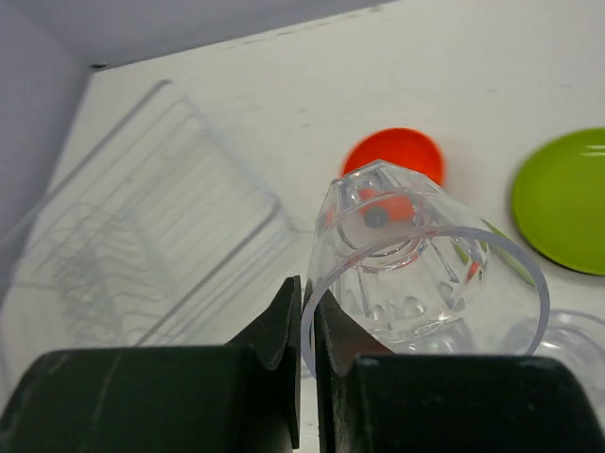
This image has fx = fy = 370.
In this image, the depth of point x=32, y=209 is roughly 0.75 m.
Out of point x=216, y=171 and point x=322, y=184, the one further from the camera is point x=216, y=171.
A straight line from point x=570, y=139 to point x=103, y=228 would be 0.68 m long.
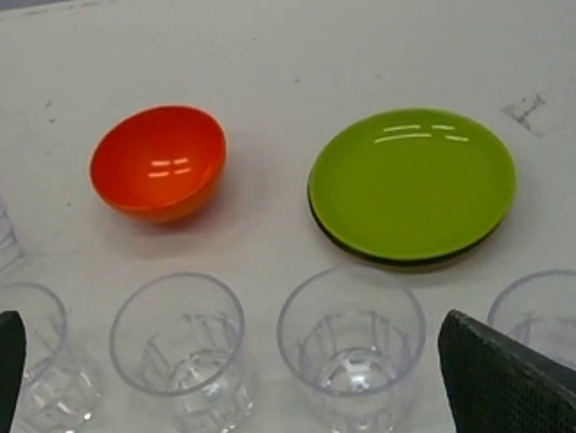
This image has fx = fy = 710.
In this image, the depth of point x=390, y=265 is roughly 0.51 m.
A straight line from point x=302, y=115 to point x=390, y=265 would be 0.19 m long.
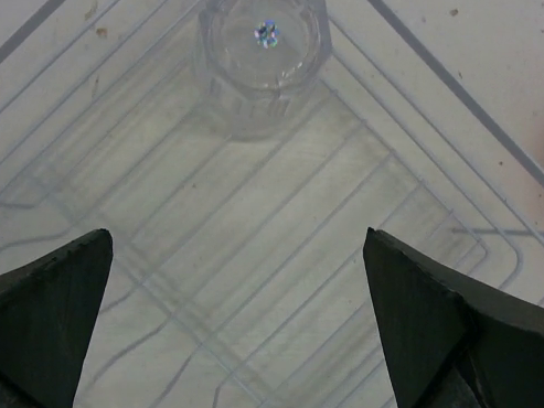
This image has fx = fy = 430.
In this image, the depth of point x=70, y=156 is roughly 0.30 m.
A straight line from point x=448, y=395 to point x=418, y=185 would be 0.25 m long.
